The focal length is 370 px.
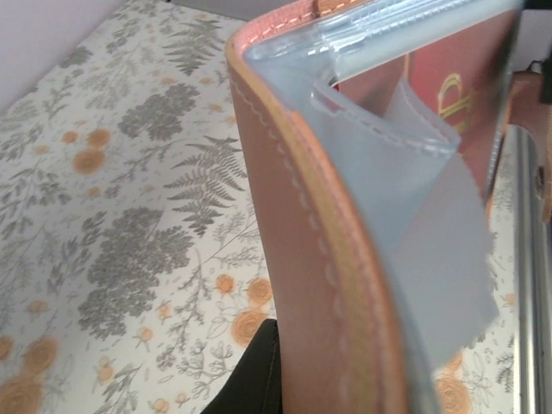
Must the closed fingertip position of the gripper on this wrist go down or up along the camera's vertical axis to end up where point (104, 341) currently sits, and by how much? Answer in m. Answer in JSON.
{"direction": "down", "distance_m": 0.098}

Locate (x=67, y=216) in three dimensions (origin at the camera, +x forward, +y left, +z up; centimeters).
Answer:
(44.8, 24.6, -1.1)

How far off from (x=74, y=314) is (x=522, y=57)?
0.772 meters

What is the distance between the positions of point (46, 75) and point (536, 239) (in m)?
0.731

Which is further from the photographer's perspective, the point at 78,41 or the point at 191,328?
the point at 78,41

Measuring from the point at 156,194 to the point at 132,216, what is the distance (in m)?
0.039

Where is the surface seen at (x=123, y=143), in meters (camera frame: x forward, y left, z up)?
(0.510, 0.205, 0.086)

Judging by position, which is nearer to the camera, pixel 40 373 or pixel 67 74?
pixel 40 373

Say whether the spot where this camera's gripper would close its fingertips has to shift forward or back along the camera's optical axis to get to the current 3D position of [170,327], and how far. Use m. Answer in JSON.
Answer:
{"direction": "forward", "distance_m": 0.286}

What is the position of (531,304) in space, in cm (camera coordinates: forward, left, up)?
(40.1, -28.4, -10.9)

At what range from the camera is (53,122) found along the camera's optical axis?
1.729 feet

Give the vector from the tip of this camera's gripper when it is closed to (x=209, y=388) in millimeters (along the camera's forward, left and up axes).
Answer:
(256, 68, -136)

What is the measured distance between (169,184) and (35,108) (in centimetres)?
24.6

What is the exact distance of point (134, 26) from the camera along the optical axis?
65.3 cm

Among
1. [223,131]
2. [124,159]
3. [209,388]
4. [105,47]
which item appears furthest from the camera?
[105,47]

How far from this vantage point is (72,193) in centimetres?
46.5

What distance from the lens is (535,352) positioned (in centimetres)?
37.5

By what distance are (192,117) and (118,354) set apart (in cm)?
32.3

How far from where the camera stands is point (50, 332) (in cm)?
37.6

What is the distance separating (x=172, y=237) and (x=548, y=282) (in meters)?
0.435

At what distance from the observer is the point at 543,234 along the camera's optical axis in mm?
448

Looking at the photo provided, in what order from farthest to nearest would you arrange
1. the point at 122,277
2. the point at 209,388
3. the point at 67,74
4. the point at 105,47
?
the point at 105,47, the point at 67,74, the point at 122,277, the point at 209,388

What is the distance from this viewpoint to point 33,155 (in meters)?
0.495

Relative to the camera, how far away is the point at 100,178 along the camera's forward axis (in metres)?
0.479

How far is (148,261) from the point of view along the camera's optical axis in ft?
1.374

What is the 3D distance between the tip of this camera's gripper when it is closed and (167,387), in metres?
0.308

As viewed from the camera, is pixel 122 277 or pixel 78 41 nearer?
pixel 122 277
